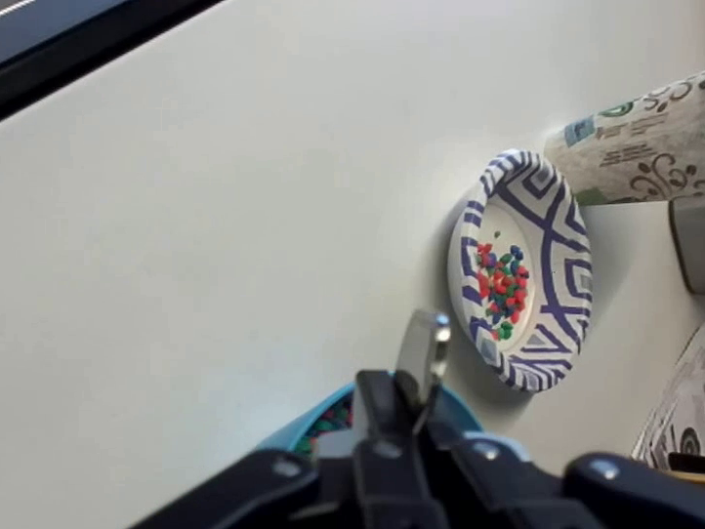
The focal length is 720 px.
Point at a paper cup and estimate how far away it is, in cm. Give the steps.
Location: (666, 147)
Edges: (637, 97), (680, 198)
Apparent size = sqrt((680 - 637)**2 + (198 - 97)**2) = 110 px
Physical size ~ 7.2 cm
Distance = focal length * physical size / apparent size = 720 * 7.2 / 110 = 47.1 cm
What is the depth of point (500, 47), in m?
0.486
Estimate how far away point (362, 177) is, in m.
0.394
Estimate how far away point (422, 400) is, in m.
0.151
